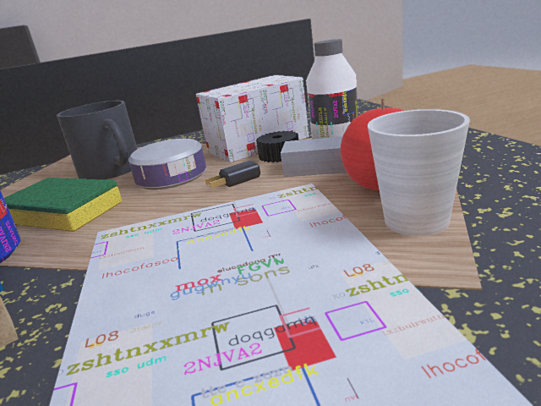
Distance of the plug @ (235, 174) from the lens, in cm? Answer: about 44.9 cm
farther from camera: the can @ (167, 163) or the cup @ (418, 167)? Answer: the can
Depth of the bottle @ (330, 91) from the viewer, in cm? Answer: about 45.7 cm
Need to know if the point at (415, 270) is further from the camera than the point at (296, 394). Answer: yes
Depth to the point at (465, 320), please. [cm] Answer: about 23.2 cm
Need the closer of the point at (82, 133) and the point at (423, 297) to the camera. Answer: the point at (423, 297)
